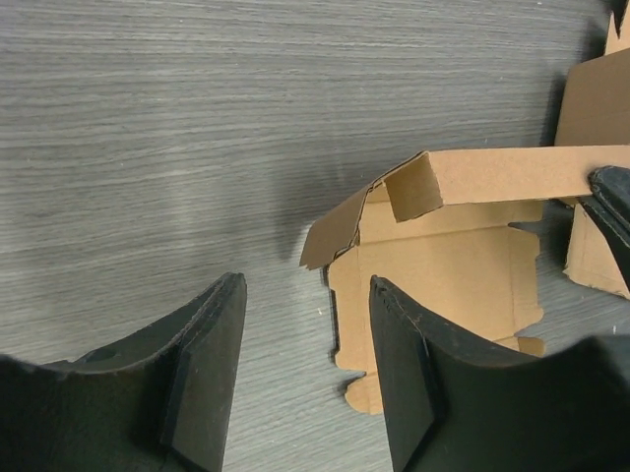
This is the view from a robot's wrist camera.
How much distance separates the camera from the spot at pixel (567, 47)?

30.8 centimeters

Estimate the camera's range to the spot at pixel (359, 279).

23.4 centimeters

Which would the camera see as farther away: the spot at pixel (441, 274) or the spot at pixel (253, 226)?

the spot at pixel (441, 274)

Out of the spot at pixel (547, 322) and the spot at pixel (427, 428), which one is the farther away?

the spot at pixel (547, 322)

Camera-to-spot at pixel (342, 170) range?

23.1 centimeters

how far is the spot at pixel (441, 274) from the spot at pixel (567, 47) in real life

22.0 centimeters

